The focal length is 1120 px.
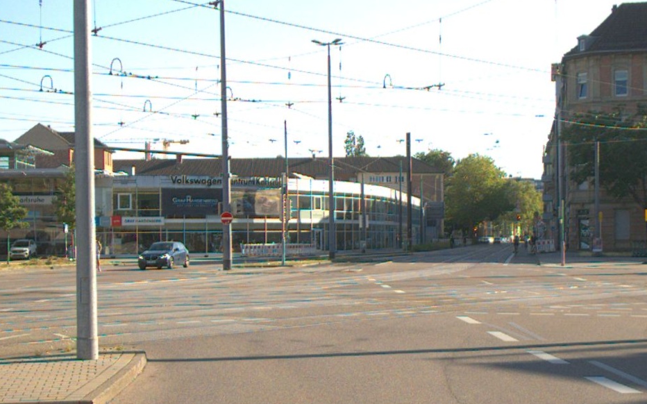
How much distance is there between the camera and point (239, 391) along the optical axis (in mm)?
11726

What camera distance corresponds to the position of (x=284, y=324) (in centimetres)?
2031

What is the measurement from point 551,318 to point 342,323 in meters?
4.42

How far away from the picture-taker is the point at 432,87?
31862 millimetres

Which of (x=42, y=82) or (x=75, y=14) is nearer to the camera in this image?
(x=75, y=14)

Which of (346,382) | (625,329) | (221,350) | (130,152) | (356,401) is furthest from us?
(130,152)

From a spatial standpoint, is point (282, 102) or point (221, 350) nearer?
point (221, 350)

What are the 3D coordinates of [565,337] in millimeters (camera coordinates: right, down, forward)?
(3992, 2127, 18603)

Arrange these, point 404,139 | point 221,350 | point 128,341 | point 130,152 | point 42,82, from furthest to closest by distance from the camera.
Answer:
point 130,152, point 404,139, point 42,82, point 128,341, point 221,350

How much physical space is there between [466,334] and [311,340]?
9.50 feet

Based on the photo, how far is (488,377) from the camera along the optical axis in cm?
1346

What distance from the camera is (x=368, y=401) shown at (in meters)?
11.2

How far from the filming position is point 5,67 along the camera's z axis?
1003 inches

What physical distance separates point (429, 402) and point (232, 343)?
6144mm

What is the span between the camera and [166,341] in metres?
17.2

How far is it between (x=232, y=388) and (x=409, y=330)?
7.87m

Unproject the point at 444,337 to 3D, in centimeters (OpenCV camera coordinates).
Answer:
(195, 209, 1808)

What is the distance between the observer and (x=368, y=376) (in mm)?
13343

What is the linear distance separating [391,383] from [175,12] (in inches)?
406

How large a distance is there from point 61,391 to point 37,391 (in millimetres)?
225

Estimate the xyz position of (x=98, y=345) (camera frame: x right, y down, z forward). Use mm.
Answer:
(-3347, 2039, 16561)

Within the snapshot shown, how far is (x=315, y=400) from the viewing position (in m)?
11.1

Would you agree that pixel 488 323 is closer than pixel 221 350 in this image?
No
